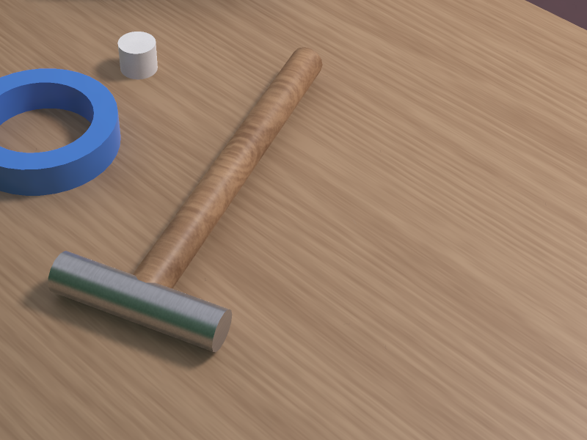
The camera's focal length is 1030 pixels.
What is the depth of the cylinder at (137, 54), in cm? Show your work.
Physical size ≈ 3.6 cm
Edges: (136, 31), (139, 78)
Size in the image = √((139 − 136)² + (78 − 31)²) = 47 px
Distance = focal length × physical size ÷ size in the image = 1030 × 3.6 ÷ 47 = 78.9 cm
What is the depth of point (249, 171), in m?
0.699
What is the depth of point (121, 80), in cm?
78.5
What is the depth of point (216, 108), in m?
0.765
